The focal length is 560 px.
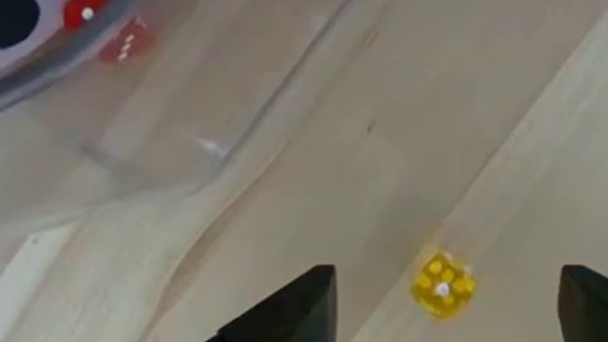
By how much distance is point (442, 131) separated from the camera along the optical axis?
15.1 cm

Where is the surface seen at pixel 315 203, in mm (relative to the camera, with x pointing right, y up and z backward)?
(4, -9, -159)

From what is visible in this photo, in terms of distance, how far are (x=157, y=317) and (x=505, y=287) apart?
10.1cm

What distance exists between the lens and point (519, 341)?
143mm

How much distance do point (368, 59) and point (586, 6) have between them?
0.06 m

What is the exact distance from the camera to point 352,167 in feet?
0.52

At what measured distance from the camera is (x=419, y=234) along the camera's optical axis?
0.496ft

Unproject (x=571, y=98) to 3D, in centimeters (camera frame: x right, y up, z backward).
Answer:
(7.3, 2.0, -14.3)

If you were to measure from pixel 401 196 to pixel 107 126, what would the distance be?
89mm

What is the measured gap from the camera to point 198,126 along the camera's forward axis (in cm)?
16.8

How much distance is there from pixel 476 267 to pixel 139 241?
98 millimetres

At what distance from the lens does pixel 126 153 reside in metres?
0.17

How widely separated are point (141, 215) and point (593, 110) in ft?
0.43

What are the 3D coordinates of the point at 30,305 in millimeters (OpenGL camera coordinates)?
(-81, -40, -178)

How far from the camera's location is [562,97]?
0.14 metres

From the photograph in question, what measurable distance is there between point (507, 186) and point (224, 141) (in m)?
0.08

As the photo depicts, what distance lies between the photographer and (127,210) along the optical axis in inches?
6.78

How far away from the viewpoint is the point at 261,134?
16.4 centimetres
